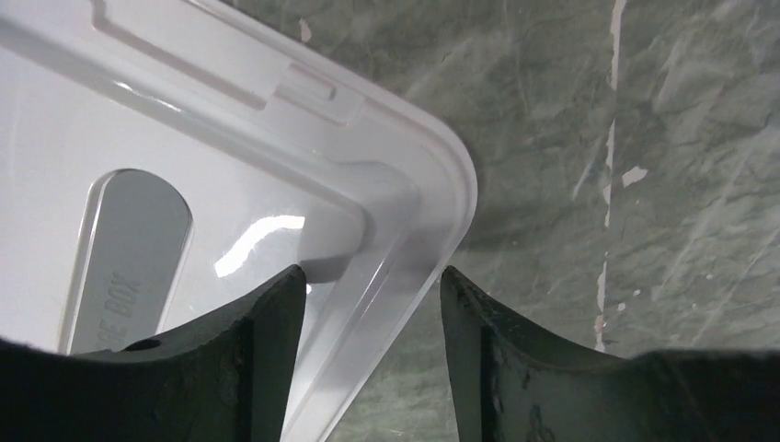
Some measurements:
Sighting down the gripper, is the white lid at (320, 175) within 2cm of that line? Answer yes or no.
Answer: no
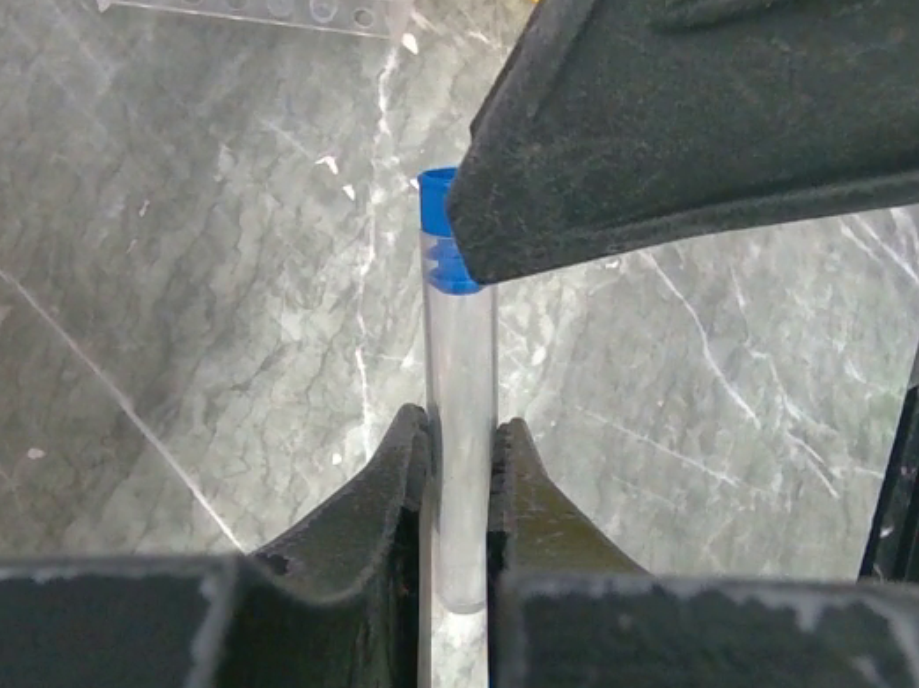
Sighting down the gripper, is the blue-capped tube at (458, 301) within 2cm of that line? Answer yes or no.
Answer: no
